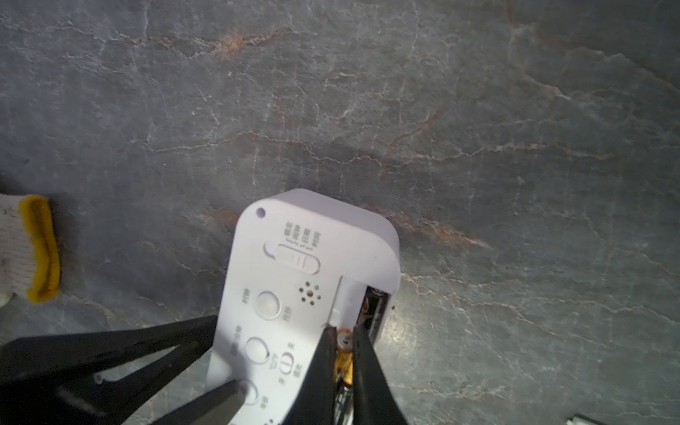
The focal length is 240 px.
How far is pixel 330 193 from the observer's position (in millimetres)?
145

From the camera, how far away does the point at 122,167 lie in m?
0.169

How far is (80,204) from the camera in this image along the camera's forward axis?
180mm

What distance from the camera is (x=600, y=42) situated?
0.113m

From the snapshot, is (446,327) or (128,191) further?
(128,191)

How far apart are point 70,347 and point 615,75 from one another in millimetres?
271

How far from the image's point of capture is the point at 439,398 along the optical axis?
0.487 feet

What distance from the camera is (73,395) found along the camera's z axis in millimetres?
101

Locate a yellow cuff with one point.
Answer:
[47, 249]

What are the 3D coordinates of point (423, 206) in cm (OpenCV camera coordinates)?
(4.6, 0.0, 13.6)

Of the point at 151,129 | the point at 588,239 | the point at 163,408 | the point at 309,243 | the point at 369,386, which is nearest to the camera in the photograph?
the point at 369,386

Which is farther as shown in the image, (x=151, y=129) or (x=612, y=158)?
(x=151, y=129)

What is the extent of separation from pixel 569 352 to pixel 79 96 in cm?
34.8

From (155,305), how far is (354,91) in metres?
0.202

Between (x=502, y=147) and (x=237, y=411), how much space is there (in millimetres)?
181

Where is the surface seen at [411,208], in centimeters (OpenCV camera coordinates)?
(4.0, 0.1, 13.7)

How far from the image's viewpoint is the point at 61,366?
9.5 centimetres

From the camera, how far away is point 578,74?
11.6cm
